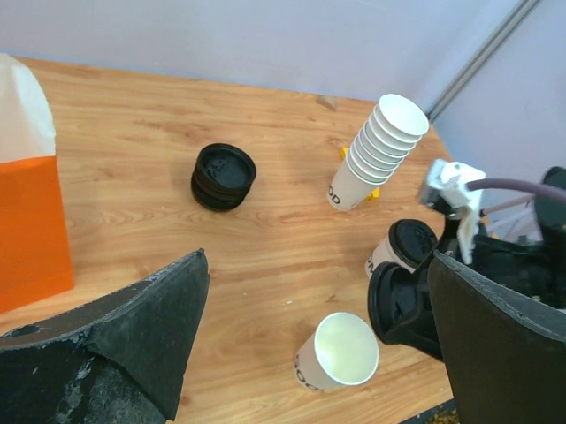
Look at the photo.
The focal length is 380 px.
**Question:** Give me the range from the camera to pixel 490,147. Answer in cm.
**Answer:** 93.7 centimetres or so.

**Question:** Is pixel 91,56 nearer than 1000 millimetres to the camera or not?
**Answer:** yes

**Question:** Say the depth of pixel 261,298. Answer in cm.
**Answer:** 58.2 centimetres.

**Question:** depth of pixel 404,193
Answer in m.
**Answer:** It's roughly 0.834 metres from the lens.

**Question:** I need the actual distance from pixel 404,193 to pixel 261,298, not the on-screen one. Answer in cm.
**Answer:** 43.0 centimetres or so.

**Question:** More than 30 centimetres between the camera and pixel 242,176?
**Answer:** yes

